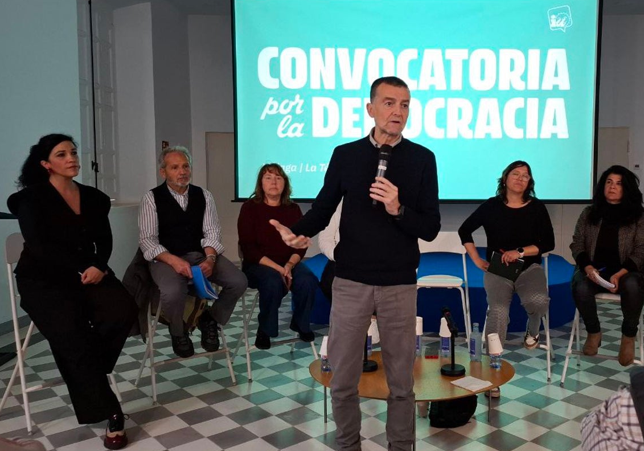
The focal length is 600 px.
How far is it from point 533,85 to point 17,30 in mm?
4832

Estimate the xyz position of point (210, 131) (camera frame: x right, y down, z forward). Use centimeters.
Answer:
(-147, -124, 794)

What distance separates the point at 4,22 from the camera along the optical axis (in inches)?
178

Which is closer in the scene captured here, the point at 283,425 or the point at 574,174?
the point at 283,425

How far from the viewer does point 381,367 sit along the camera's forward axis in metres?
2.97

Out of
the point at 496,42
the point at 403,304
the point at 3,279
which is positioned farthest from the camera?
the point at 496,42

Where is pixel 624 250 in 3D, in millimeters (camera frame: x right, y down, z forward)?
(1856, 152, 3671)

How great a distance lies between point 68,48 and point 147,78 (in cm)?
152

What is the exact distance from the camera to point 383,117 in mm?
2068

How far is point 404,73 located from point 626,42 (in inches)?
130

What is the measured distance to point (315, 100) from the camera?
630 cm

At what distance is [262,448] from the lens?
2.66 m

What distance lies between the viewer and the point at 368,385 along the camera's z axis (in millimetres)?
2703

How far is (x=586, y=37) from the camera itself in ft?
20.2

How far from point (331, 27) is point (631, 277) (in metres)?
3.98

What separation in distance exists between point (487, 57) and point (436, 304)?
2.95 m

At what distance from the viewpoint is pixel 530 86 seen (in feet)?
20.4

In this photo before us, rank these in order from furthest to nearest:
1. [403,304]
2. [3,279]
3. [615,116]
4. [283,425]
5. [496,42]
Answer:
[615,116]
[496,42]
[3,279]
[283,425]
[403,304]

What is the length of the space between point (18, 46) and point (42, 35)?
0.32m

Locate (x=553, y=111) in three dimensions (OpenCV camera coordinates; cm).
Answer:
(242, -119, 626)

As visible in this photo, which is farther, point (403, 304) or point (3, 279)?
point (3, 279)

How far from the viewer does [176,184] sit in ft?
11.5
